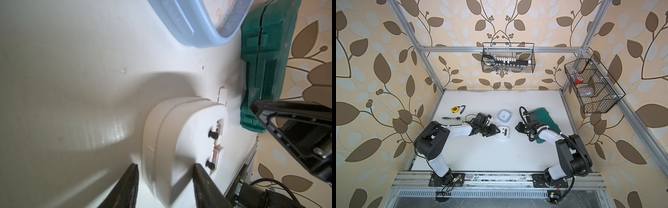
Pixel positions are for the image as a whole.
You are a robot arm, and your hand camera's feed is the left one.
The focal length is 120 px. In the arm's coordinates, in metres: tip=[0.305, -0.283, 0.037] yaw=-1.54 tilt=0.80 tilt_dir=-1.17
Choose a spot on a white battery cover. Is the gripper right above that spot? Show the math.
White battery cover: pixel (223, 95)
Going straight down, the gripper lands at: (165, 169)
Error right in the image ≈ 0.147 m
Error up in the image ≈ 0.041 m
Image right, in the arm's axes = (cos(yaw), sin(yaw)) = (cos(-1.54), sin(-1.54)) = (0.031, -1.000)
Image up, in the arm's axes = (-sin(yaw), cos(yaw)) = (1.000, 0.031)
Move = error right × image right + error up × image up = 0.147 × (0.031, -1.000) + 0.041 × (1.000, 0.031) = (0.046, -0.146) m
Goal = tip + move = (0.305, -0.283) + (0.046, -0.146) = (0.351, -0.429) m
Length of the move = √(0.046² + (-0.146)²) = 0.153 m
Lined up (within 0.02 m)? 0.153 ≥ 0.02, so no
